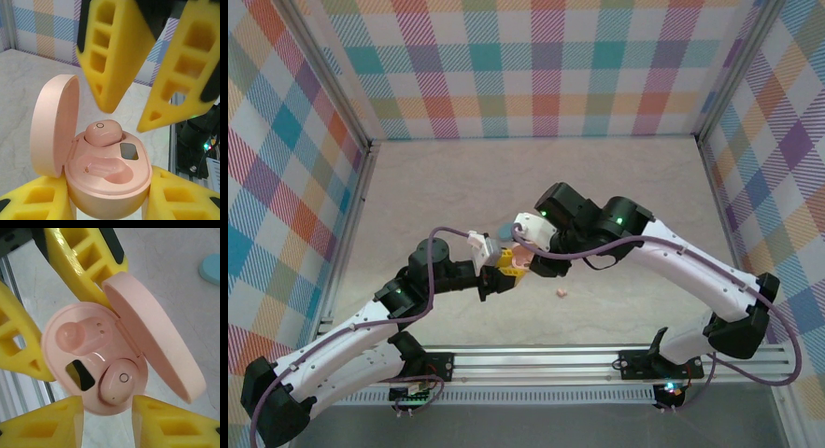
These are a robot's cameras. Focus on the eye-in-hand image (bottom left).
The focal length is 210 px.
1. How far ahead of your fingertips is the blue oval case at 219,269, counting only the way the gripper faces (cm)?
27.1 centimeters
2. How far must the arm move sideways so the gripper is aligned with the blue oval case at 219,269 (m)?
0.178 meters to the right
